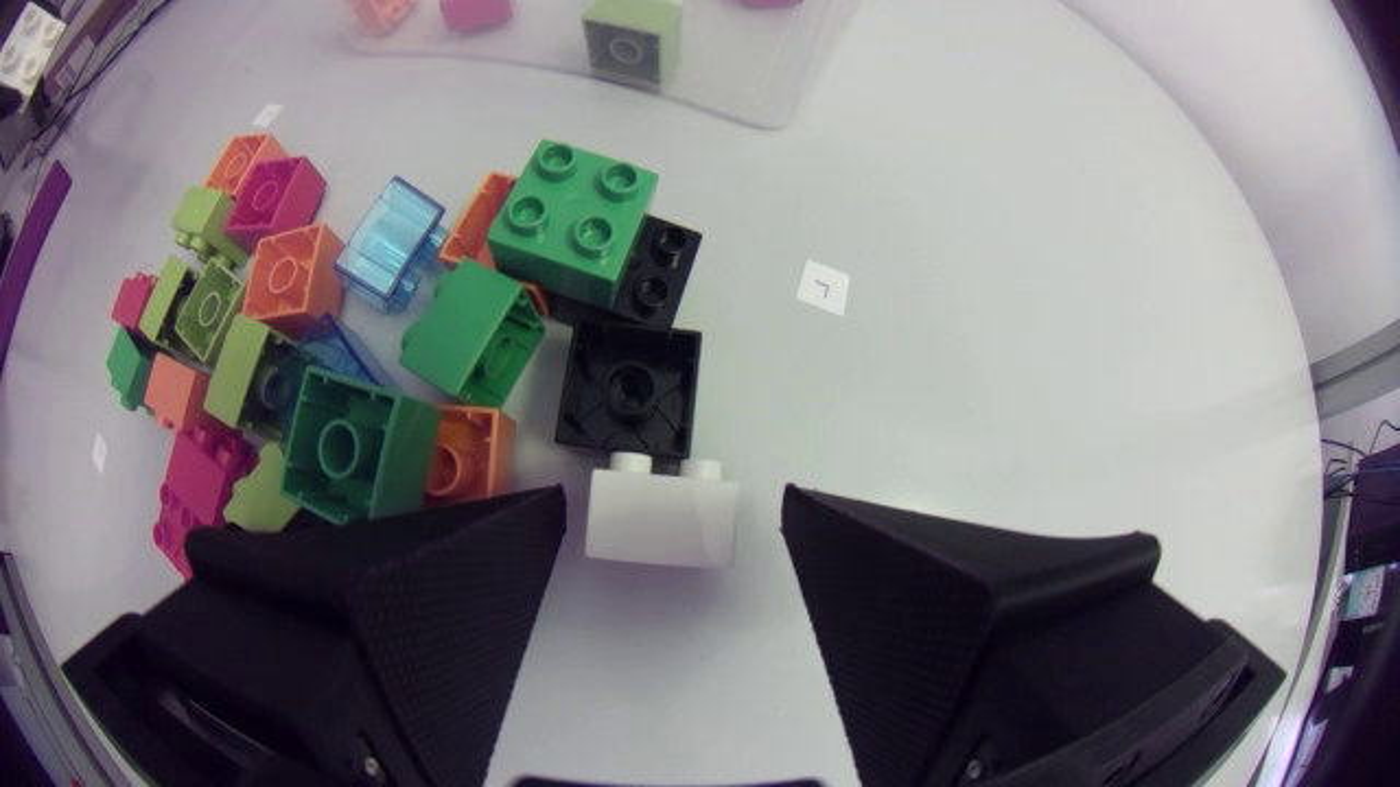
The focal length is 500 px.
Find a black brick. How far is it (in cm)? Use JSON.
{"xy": [628, 394], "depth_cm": 12.1}
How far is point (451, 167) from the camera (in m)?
0.158
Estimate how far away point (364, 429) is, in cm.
9.2
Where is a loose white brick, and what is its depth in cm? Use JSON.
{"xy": [661, 519], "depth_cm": 10.1}
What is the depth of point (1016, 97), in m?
0.199
